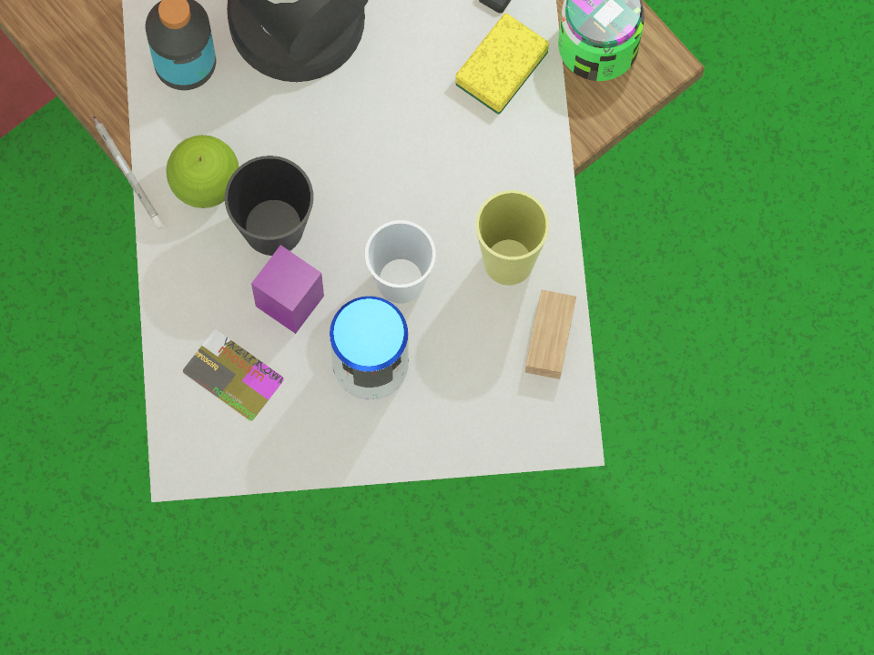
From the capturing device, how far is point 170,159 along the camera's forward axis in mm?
2810

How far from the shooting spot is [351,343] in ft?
8.849

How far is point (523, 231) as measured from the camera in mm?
2809

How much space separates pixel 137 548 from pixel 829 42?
1161 mm

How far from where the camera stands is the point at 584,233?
3836 millimetres

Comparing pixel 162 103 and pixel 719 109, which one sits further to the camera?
pixel 719 109

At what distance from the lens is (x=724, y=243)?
3.833 metres

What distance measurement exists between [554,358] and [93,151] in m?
1.255

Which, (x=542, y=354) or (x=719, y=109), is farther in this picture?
(x=719, y=109)

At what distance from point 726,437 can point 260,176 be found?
114.1 centimetres

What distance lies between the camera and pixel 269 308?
9.165 ft

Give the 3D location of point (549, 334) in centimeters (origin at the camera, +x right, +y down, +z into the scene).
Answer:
(10.9, 0.7, 279.0)

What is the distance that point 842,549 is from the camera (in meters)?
3.716

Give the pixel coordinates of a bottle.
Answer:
(180, 44)

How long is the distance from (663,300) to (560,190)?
0.974 meters

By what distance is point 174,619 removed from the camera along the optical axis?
3685 millimetres

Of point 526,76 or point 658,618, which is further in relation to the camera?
point 658,618

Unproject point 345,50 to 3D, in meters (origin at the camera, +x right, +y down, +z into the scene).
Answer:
(-0.091, -0.277, 2.865)

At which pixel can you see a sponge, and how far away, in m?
(502, 63), 2.867 m
